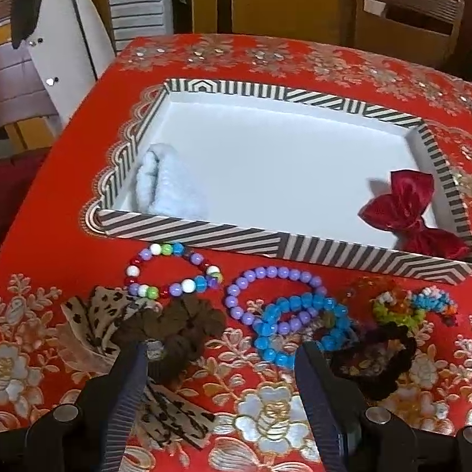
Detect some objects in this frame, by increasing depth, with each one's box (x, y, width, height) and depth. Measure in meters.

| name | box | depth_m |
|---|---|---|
| brown hair scrunchie | [111, 294, 114, 91] | 0.224 |
| brown hair scrunchie | [330, 322, 87, 79] | 0.226 |
| blue bead bracelet | [253, 291, 99, 78] | 0.246 |
| multicolored bead bracelet | [411, 286, 47, 40] | 0.246 |
| multicolored bead bracelet | [125, 242, 98, 57] | 0.248 |
| multicolored bead bracelet | [224, 266, 127, 102] | 0.249 |
| purple bead bracelet | [223, 266, 104, 69] | 0.257 |
| red satin scrunchie | [359, 170, 112, 89] | 0.286 |

